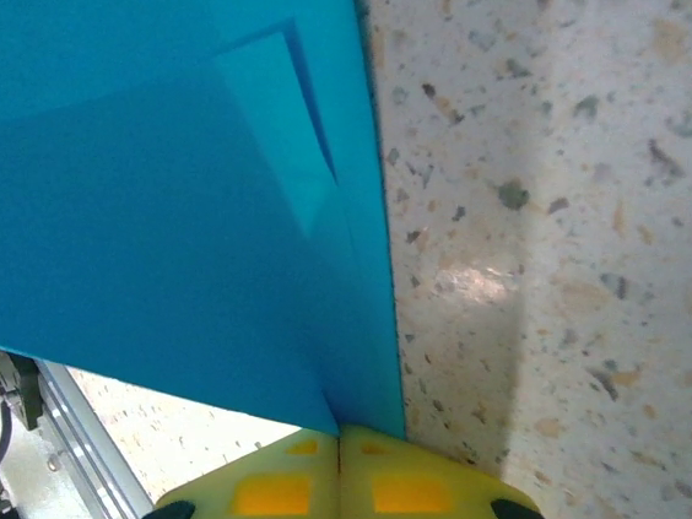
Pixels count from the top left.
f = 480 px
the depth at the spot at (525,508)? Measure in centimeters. Approximately 6.1 centimeters
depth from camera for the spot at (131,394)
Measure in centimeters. Approximately 17.5 centimeters
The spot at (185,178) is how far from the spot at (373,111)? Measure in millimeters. Approximately 34 millimeters
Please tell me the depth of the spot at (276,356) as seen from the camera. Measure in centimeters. Approximately 8.6 centimeters
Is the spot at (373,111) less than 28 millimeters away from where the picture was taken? No
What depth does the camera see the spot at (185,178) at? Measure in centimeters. Approximately 8.1 centimeters
